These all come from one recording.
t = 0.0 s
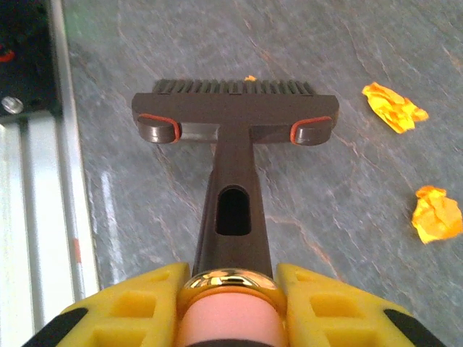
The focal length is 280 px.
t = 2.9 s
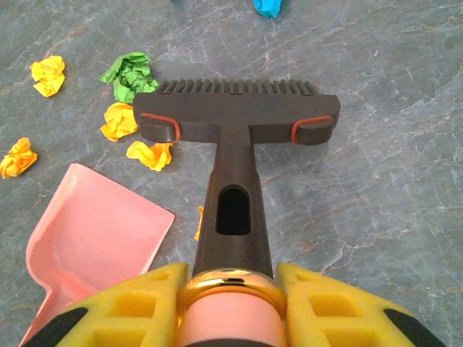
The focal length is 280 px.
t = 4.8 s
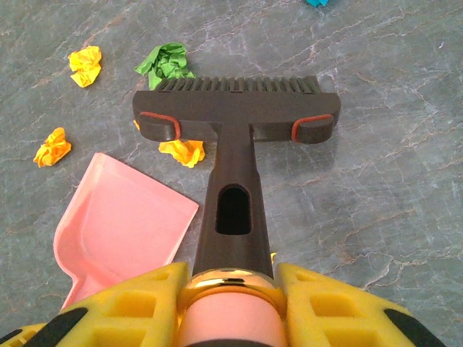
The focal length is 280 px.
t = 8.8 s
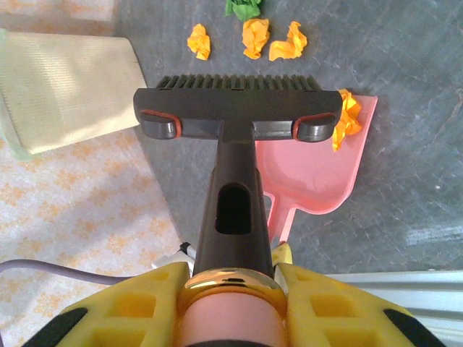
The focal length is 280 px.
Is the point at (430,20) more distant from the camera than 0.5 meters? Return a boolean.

false

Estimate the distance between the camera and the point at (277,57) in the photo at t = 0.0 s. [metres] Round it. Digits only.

0.29

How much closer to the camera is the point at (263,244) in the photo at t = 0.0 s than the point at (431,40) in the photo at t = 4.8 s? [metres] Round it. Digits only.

0.14

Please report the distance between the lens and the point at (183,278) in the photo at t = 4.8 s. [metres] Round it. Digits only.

0.09

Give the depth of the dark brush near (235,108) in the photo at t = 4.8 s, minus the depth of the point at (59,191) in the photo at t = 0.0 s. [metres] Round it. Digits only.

-0.05

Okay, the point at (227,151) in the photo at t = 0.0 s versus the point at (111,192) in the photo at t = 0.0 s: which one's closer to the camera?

point at (227,151) in the photo at t = 0.0 s

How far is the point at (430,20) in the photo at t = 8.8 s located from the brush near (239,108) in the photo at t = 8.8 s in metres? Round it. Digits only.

0.17

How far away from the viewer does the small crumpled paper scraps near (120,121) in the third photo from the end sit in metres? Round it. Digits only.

0.31

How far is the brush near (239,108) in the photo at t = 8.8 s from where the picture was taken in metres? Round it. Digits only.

0.19

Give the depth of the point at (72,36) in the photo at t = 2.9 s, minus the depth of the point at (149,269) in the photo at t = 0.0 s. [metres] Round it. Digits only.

0.14

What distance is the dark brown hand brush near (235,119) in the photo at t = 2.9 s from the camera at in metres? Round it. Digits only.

0.17

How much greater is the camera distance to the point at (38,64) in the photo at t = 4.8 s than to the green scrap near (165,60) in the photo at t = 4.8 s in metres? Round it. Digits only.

0.10

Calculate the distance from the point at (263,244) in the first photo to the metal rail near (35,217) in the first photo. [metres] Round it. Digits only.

0.22

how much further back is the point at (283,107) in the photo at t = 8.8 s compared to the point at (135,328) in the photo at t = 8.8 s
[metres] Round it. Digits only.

0.13

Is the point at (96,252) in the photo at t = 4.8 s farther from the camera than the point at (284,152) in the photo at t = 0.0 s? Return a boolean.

true

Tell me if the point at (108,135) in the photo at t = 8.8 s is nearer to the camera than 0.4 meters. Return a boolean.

false

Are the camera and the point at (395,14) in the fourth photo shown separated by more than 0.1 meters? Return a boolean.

true

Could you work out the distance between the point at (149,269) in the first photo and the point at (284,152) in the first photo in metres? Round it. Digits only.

0.15

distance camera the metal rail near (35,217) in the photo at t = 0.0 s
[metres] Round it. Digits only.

0.23

